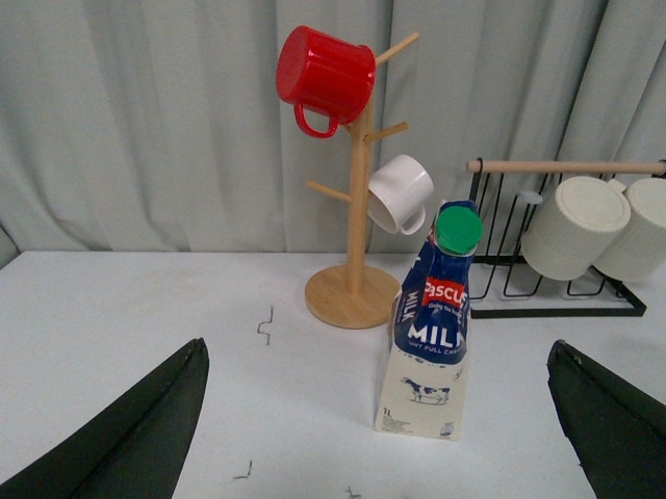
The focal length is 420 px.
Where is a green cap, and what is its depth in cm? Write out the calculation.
Pixel: (459, 228)
Endpoints: (436, 224), (481, 235)
Size in pixels = sqrt((481 - 436)^2 + (235 - 224)^2) = 46 px
Real size: about 2.9 cm
Distance = focal length * real size / size in pixels = 420 * 2.9 / 46 = 26.5 cm
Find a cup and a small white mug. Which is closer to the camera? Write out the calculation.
Cup: at (325, 75), depth: about 35.3 cm
Small white mug: at (577, 224), depth: about 41.3 cm
Comparison: 35.3 < 41.3
Closer: cup
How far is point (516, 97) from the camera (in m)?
0.502
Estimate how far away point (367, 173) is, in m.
0.445
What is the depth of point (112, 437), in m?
0.067
